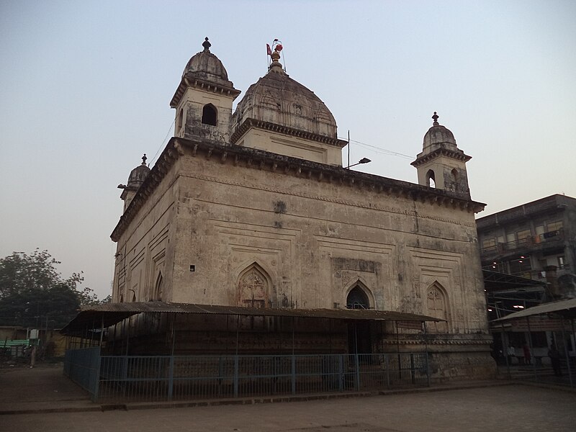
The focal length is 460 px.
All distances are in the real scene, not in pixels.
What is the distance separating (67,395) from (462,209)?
17.1 m

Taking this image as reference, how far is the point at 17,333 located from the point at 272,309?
1376 inches

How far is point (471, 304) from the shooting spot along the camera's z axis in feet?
64.2

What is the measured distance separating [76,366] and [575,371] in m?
20.2

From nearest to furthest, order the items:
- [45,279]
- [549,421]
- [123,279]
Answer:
[549,421] < [123,279] < [45,279]

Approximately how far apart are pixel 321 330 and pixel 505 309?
1490 centimetres

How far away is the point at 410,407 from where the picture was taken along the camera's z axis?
10984mm

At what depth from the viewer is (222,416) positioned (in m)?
9.45

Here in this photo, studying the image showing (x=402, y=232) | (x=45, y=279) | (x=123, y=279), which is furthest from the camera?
(x=45, y=279)

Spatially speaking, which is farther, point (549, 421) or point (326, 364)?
point (326, 364)

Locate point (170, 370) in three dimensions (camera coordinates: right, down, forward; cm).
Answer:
(-289, 380, 1125)

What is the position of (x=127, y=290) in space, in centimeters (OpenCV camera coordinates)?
(-774, 360, 2209)

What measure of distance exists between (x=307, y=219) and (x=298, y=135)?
6015 mm

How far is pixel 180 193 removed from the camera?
46.9 feet

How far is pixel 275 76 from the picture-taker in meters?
23.1

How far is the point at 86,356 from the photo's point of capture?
1413cm

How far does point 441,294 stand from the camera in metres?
19.2

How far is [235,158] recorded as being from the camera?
1543 cm

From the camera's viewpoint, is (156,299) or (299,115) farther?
(299,115)

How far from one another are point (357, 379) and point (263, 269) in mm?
4463

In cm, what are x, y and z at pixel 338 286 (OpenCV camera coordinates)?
(179, 251, 1634)

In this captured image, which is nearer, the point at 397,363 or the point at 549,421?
the point at 549,421

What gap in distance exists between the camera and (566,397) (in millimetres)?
12938
